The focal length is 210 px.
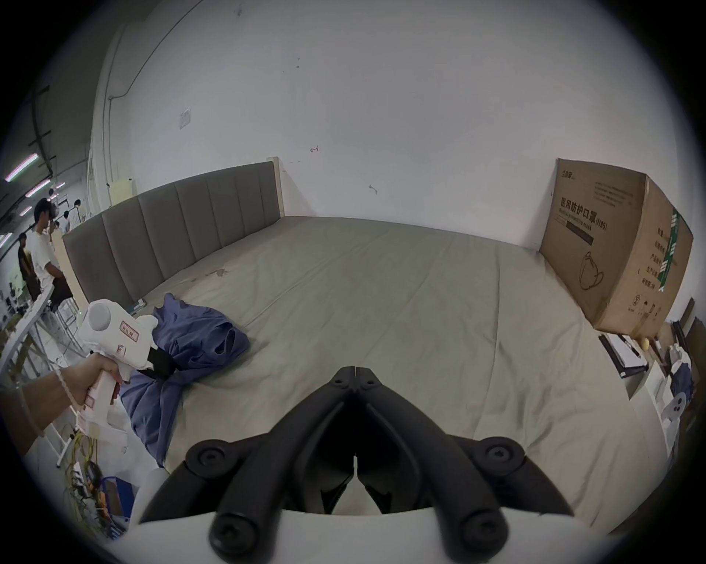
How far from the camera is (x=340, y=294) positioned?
0.51 metres

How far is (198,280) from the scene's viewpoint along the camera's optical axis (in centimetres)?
58.8

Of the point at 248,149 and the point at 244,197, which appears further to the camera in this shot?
the point at 248,149

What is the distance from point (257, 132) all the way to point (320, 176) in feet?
1.84

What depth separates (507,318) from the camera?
0.41 metres

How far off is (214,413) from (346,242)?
696 millimetres

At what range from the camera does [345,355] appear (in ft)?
1.17

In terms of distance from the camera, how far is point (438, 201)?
2.994 feet

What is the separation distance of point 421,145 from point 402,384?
975 mm

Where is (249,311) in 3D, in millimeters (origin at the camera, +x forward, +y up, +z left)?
(455, -70, 244)

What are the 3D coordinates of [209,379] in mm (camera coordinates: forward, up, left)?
(294, -174, 258)

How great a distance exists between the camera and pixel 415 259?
0.67m

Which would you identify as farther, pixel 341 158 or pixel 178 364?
pixel 341 158

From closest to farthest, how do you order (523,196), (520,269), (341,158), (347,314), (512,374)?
(512,374) < (347,314) < (520,269) < (523,196) < (341,158)

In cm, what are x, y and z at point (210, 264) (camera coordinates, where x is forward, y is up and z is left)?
(68.7, 6.8, 54.8)

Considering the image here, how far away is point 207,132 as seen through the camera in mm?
1100

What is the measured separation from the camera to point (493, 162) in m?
0.71

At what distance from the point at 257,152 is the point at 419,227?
1.11 m

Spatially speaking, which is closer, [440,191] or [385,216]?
[440,191]

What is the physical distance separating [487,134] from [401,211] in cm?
58.5

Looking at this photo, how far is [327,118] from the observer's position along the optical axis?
0.87 metres

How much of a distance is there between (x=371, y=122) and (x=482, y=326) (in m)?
0.99

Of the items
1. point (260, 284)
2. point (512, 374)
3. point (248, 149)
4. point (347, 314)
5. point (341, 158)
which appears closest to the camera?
point (512, 374)
